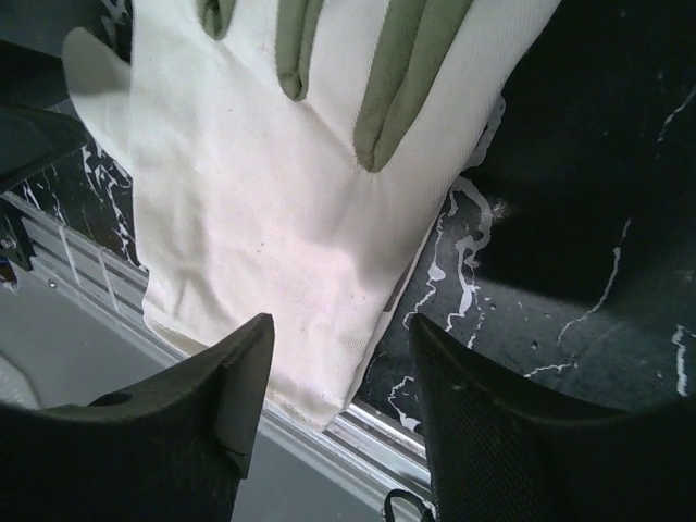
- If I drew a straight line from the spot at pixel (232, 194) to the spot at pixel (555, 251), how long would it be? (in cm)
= 12.8
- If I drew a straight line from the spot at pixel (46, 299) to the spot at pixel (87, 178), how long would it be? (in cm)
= 23.4
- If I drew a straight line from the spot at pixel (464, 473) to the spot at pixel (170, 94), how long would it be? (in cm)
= 16.3
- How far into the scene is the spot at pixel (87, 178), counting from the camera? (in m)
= 0.277
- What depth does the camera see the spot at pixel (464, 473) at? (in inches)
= 3.4
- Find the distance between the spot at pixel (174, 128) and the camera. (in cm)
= 17.3
